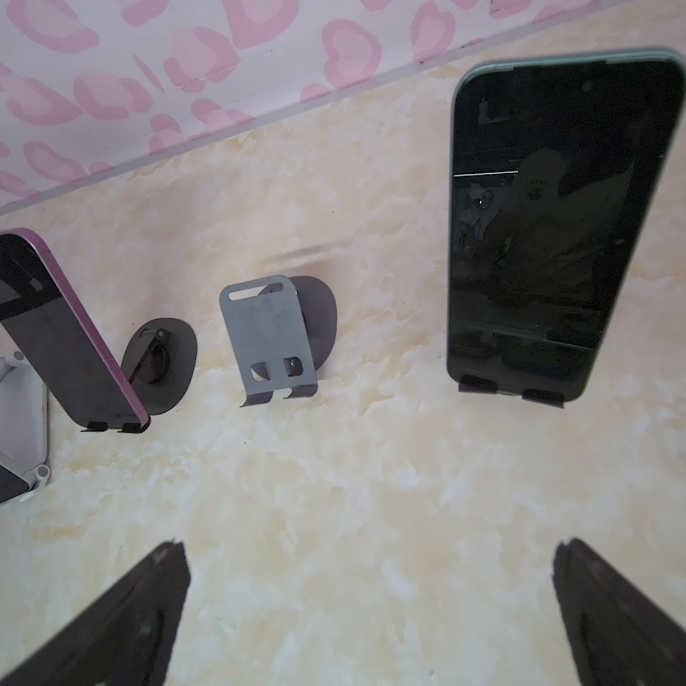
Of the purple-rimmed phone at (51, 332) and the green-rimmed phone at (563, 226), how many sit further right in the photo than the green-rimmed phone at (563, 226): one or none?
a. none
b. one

a.

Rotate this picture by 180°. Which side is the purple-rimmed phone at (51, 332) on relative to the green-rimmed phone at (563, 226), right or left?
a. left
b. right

b.

